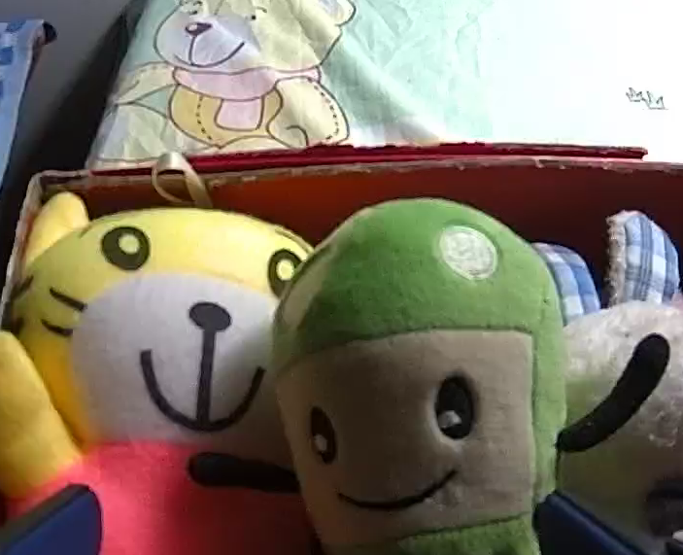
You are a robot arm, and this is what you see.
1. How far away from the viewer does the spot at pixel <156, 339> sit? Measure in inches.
7.8 in.
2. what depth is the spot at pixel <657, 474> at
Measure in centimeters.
18.3 cm.
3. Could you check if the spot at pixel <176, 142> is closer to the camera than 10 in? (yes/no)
No.
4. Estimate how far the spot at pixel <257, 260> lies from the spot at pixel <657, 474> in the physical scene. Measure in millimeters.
137 mm.
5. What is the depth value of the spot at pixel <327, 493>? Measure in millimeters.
164 mm.
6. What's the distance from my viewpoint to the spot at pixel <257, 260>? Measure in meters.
0.228 m.
